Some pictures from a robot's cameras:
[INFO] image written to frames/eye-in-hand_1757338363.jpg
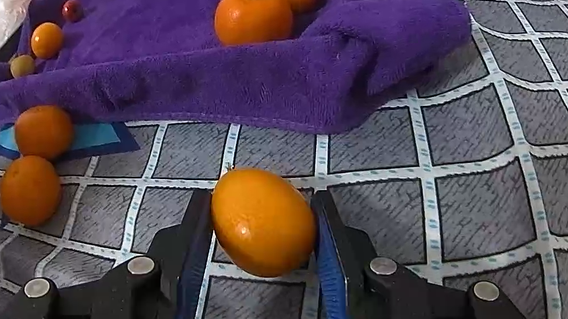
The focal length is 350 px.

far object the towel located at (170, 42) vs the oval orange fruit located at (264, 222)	towel
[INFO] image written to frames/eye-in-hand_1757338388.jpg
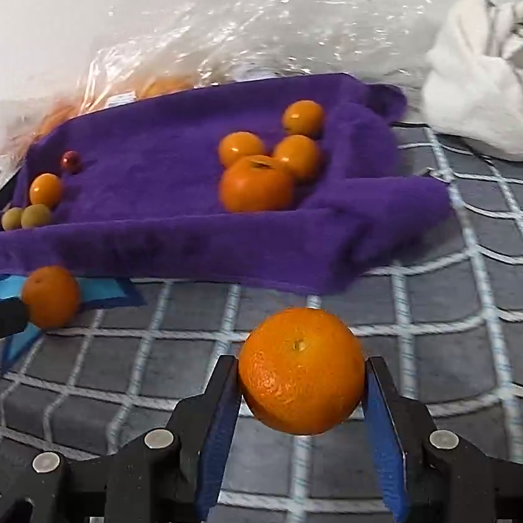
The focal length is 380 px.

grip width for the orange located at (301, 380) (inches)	1.4
